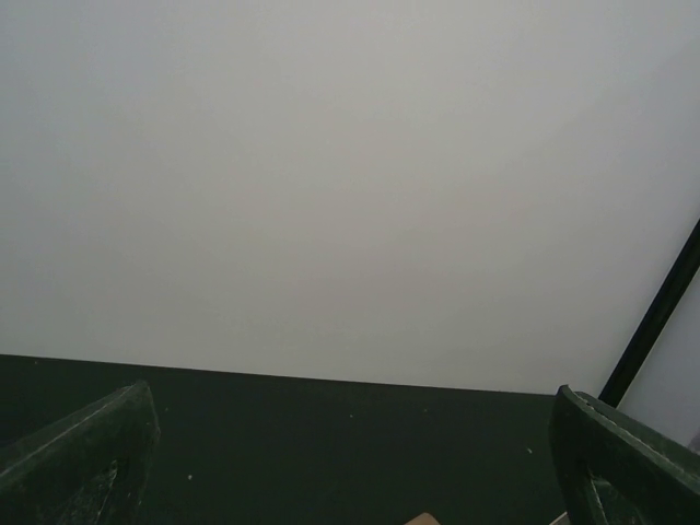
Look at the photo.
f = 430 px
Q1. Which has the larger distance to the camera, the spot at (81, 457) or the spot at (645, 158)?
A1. The spot at (645, 158)

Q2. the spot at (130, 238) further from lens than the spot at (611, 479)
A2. Yes

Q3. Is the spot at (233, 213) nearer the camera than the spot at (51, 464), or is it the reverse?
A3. The spot at (51, 464)

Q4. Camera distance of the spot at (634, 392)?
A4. 914 millimetres

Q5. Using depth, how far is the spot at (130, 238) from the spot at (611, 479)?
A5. 616 millimetres

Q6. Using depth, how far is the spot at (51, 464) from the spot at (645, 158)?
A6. 882 millimetres

